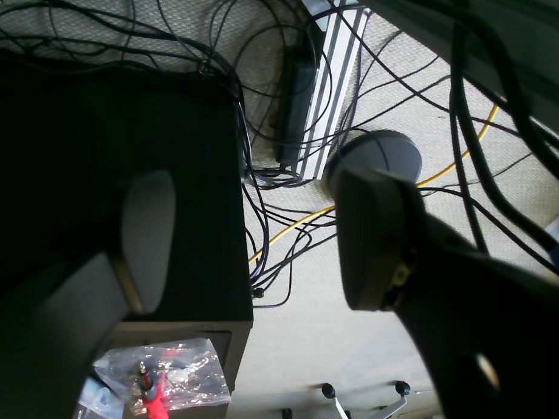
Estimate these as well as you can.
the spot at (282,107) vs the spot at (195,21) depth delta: 3.3 inches.
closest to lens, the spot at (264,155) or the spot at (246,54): The spot at (246,54).
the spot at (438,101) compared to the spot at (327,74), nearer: The spot at (327,74).
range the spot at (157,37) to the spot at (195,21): 2.7 inches.
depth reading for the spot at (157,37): 21.1 inches.
